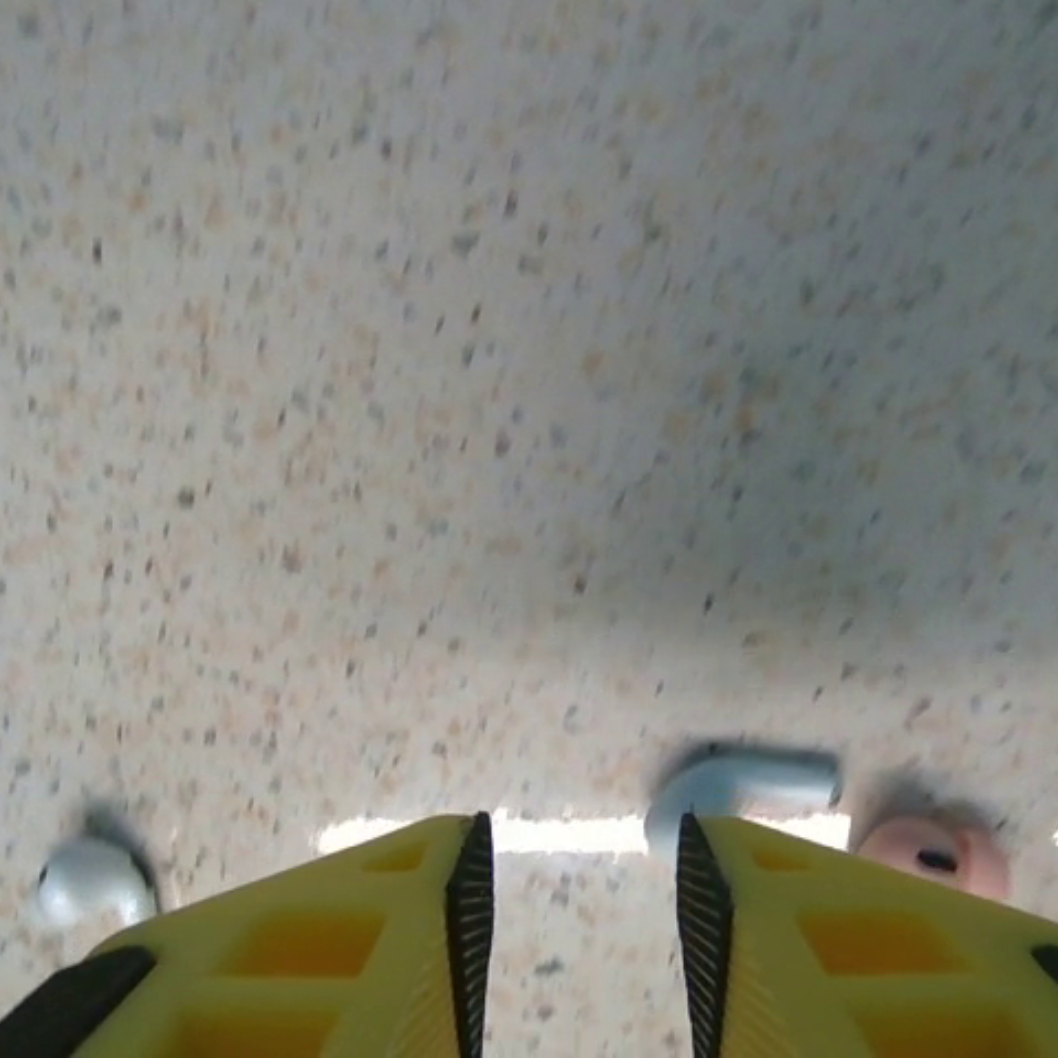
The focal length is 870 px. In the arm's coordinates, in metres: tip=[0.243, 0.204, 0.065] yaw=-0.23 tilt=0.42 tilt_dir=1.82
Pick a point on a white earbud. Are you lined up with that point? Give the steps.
White earbud: at (91, 876)
Going straight down, the gripper lands at: (649, 710)
Gap right in the picture ≈ -0.108 m
Gap up in the picture ≈ -0.036 m
Picture right, in the arm's axes = (cos(yaw), sin(yaw)) = (cos(-0.23), sin(-0.23)) = (0.974, -0.228)
Picture up, in the arm's axes = (-sin(yaw), cos(yaw)) = (0.228, 0.974)
Move = gap right × picture right + gap up × picture up = -0.108 × (0.974, -0.228) + (-0.036) × (0.228, 0.974) = (-0.113, -0.010) m
New position = tip + move = (0.243, 0.204) + (-0.113, -0.010) = (0.130, 0.194) m
Distance to move = √((-0.113)² + (-0.010)²) = 0.113 m
Lined up (within 0.02 m)? 0.113 ≥ 0.02, so no
